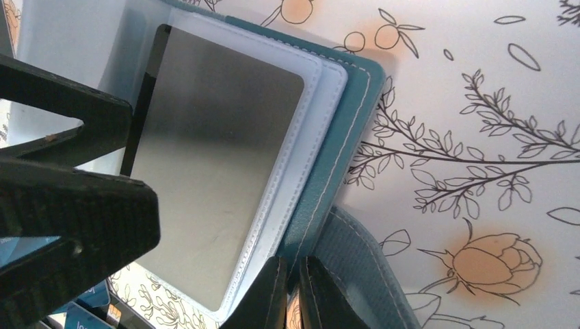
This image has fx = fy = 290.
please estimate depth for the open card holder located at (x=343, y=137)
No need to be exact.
That's 8 centimetres.

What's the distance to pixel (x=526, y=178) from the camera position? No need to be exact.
7 centimetres from the camera.

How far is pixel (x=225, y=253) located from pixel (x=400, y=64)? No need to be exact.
That's roughly 8 centimetres.

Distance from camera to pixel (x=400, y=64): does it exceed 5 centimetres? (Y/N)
Y.

